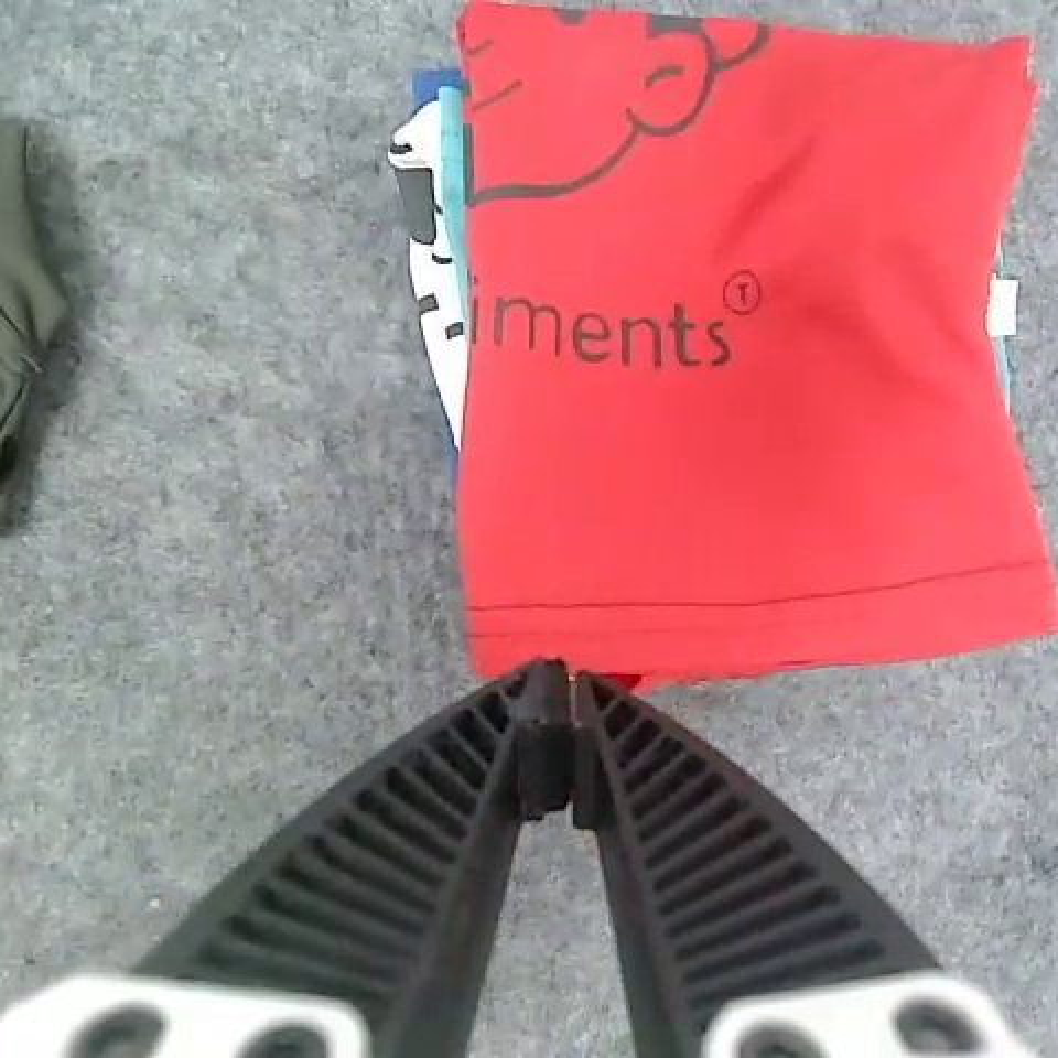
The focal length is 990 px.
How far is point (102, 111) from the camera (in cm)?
27.9
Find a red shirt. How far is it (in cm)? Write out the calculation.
Location: (741, 463)
Edges: (472, 341), (988, 341)
Apparent size = 988 - 472 = 516 px
True size ~ 12.8 cm
Distance = focal length * true size / apparent size = 990 * 12.8 / 516 = 24.6 cm
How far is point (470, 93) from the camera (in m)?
0.241
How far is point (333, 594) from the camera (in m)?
0.289
